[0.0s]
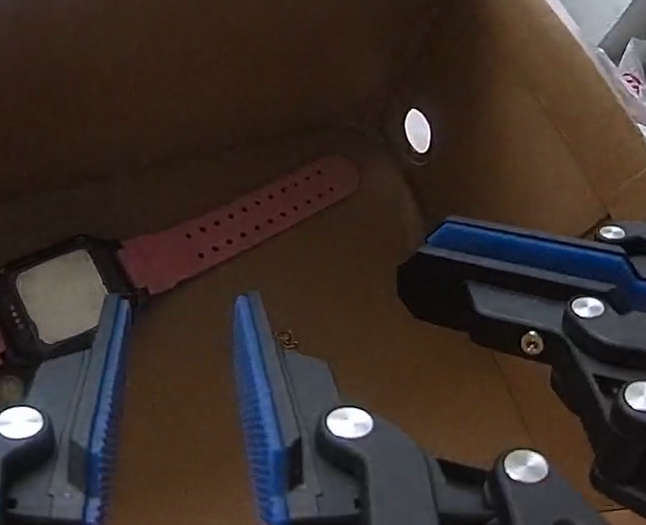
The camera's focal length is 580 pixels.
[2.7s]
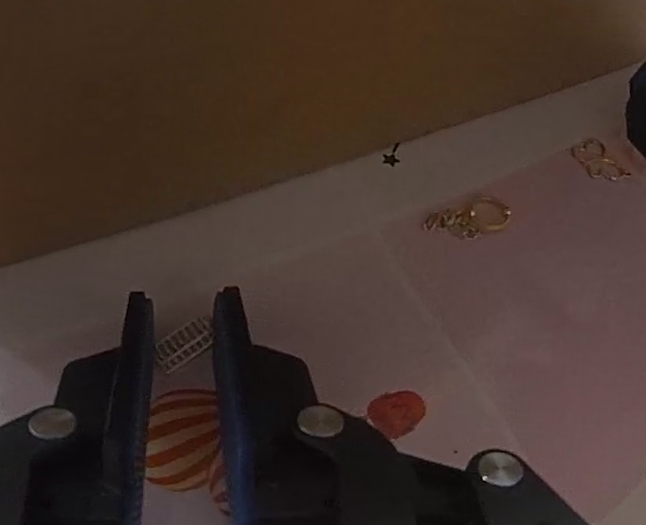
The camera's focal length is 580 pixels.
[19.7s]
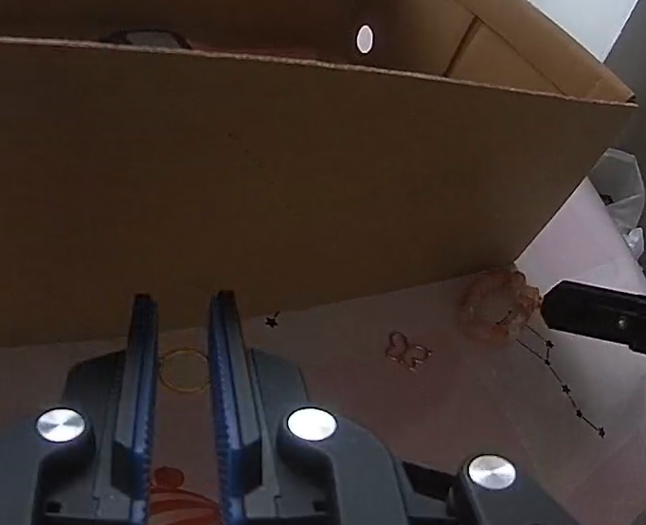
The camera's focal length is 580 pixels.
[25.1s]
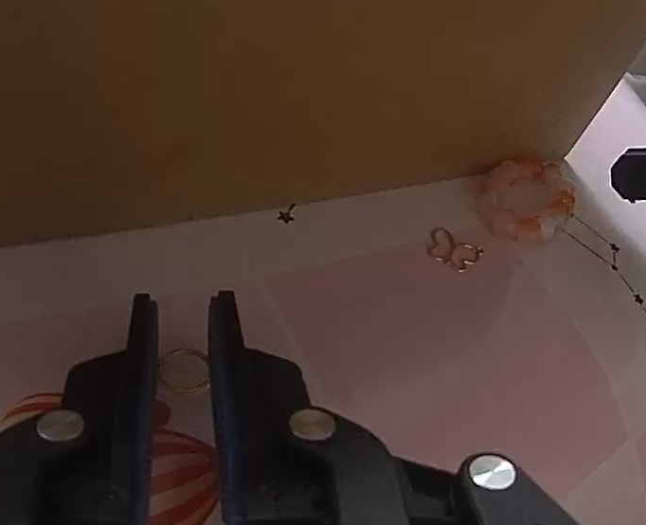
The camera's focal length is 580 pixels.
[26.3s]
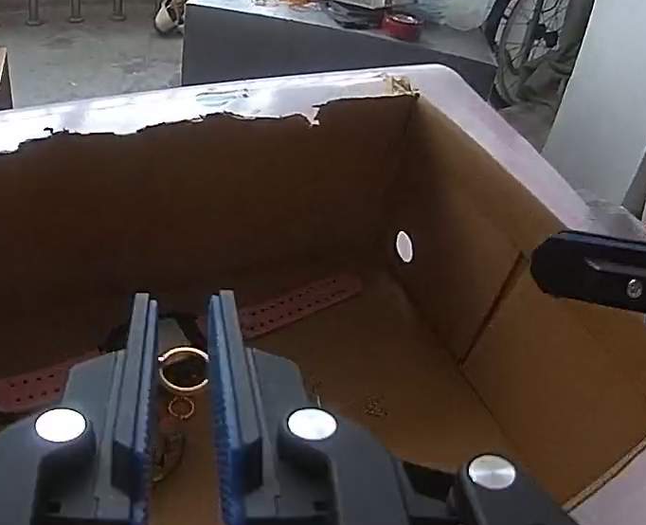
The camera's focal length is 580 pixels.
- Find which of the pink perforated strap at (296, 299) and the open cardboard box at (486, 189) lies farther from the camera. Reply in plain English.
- Of the pink perforated strap at (296, 299) and the open cardboard box at (486, 189), the more remote from the camera is the pink perforated strap.
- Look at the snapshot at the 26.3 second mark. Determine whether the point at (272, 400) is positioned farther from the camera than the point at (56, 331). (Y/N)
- N
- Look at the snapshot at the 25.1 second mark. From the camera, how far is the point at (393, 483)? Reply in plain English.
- Seen from the camera, the point at (393, 483) lies at a depth of 7.4 cm.
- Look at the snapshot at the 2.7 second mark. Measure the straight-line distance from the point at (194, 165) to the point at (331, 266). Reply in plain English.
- The point at (331, 266) lies at a distance from the point at (194, 165) of about 4.0 cm.
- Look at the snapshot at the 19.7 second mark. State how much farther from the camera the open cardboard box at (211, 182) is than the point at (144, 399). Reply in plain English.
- The difference in camera distance, the open cardboard box at (211, 182) minus the point at (144, 399), is 5.2 cm.
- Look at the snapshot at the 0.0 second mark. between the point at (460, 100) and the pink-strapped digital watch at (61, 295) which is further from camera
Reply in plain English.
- Between the pink-strapped digital watch at (61, 295) and the point at (460, 100), the one that lies farther from the camera is the point at (460, 100).
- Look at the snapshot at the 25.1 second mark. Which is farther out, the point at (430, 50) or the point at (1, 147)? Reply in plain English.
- Of the two, the point at (430, 50) and the point at (1, 147), the farther is the point at (430, 50).
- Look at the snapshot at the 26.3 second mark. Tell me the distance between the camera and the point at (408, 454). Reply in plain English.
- The estimated depth of the point at (408, 454) from the camera is 27.9 cm.
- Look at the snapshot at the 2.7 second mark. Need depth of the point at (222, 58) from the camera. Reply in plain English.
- Seen from the camera, the point at (222, 58) lies at a depth of 10.8 cm.
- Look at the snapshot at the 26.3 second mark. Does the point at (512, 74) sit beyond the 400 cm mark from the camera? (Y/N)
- N
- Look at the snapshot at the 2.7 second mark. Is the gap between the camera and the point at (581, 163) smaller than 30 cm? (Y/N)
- Y
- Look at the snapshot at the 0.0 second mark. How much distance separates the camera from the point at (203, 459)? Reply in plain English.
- The point at (203, 459) appears at a camera distance of 19.0 cm.
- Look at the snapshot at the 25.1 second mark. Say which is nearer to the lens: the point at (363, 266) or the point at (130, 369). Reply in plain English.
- Between the point at (363, 266) and the point at (130, 369), the one closer to the camera is the point at (130, 369).
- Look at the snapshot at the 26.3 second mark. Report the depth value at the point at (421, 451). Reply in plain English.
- The point at (421, 451) appears at a camera distance of 28.2 cm.
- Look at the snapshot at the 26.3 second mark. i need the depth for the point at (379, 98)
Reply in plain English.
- From the lens, the point at (379, 98) is about 30.3 cm away.
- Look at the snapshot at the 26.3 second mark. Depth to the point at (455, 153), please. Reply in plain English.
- From the lens, the point at (455, 153) is about 29.6 cm away.
